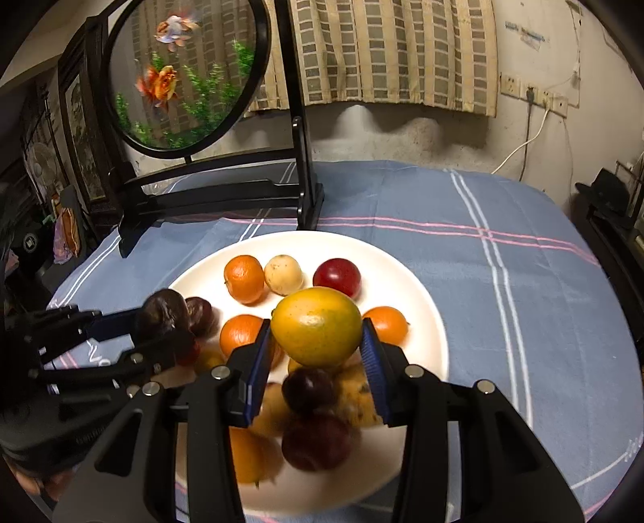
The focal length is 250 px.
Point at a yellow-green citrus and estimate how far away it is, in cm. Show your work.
Position in the image: (316, 324)
Opposite edges: (271, 325), (362, 328)
Apparent size = √((362 − 271)² + (328 − 325)²) = 91 px
Actual size ≈ 3.9 cm
Depth = focal length × actual size ÷ apparent size = 250 × 3.9 ÷ 91 = 10.7 cm
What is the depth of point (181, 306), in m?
0.142
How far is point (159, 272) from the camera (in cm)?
27.8
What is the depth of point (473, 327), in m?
0.175
